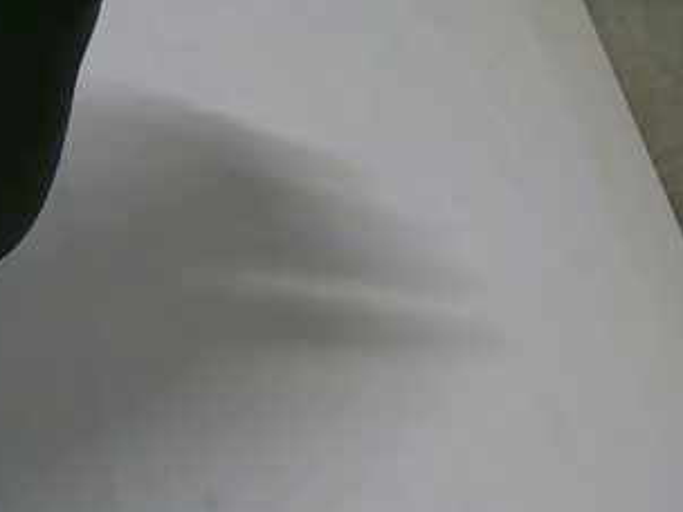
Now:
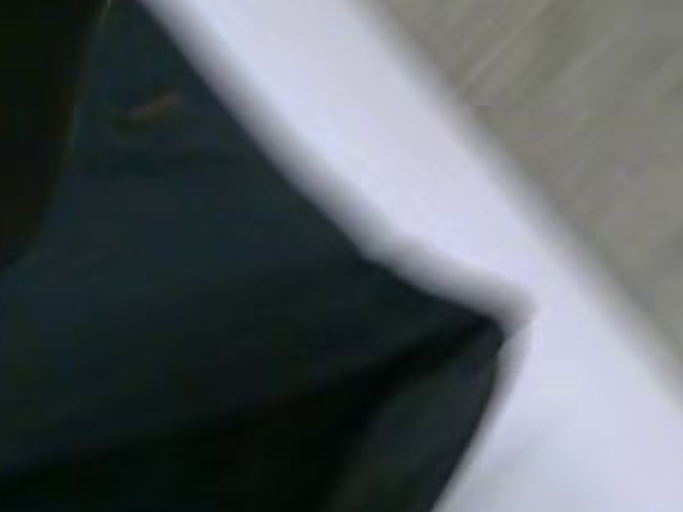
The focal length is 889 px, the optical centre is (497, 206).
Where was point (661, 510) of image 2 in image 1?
out of view
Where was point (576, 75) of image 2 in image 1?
out of view
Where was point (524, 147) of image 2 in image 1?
out of view
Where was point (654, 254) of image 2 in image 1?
out of view
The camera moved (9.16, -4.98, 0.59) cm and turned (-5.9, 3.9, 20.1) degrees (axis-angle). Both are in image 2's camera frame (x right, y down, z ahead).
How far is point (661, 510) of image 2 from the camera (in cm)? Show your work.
In image 1: out of view, so can't triangulate
Depth by eye ≈ 48.9 cm
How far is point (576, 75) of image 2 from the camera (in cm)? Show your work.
In image 1: out of view, so can't triangulate
Depth by eye ≈ 65.3 cm
